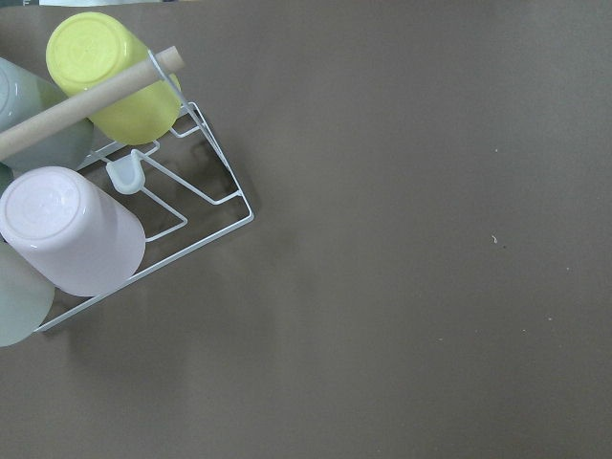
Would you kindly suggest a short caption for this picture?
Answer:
Pastel cups on a white wire rack
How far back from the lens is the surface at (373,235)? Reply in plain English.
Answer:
The surface at (373,235) sits about 16.3 inches away.
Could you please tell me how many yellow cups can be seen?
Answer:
There is one yellow cup.
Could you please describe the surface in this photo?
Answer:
It is a plain, dark grey-brown surface with a few small specks on it.
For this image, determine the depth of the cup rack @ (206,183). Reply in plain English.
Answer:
It's roughly 16.9 inches from the lens.
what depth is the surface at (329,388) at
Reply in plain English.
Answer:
The camera is 15.4 inches from the surface at (329,388).
